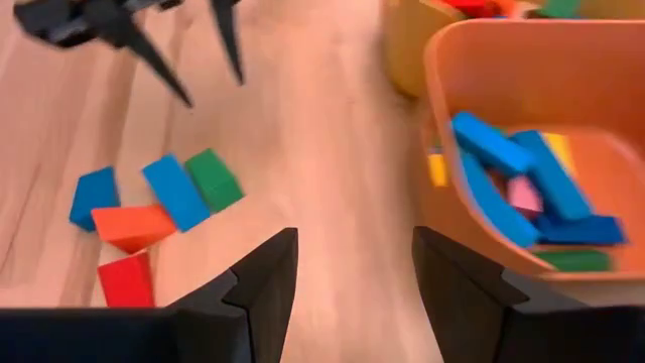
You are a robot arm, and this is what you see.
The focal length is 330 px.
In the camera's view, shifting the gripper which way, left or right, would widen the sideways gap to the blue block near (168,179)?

right

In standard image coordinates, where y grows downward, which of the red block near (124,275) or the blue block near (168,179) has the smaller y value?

the blue block

